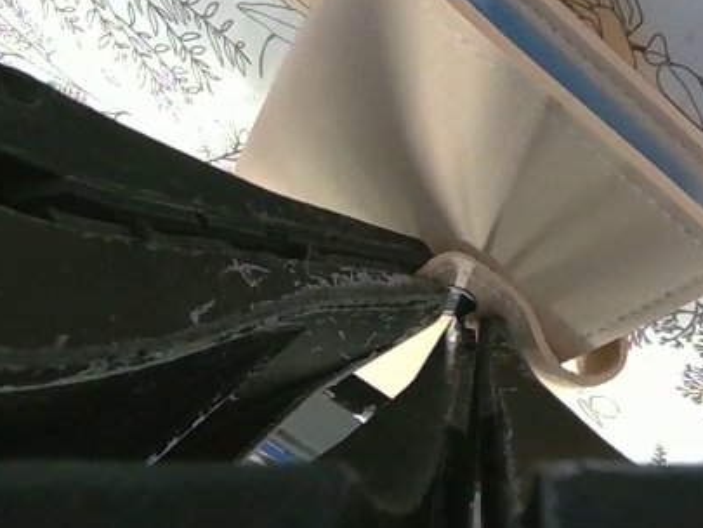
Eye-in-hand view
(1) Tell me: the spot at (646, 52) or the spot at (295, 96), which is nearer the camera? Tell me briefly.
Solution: Going with the spot at (646, 52).
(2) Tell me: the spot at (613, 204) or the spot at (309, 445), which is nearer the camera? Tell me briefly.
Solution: Going with the spot at (613, 204).
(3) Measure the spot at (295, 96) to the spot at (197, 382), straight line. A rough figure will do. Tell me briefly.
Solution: approx 0.06 metres
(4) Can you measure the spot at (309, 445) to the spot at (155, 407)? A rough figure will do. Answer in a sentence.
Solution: They're about 0.16 metres apart.
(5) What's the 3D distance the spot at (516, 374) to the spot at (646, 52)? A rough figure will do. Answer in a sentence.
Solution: That's roughly 0.05 metres.
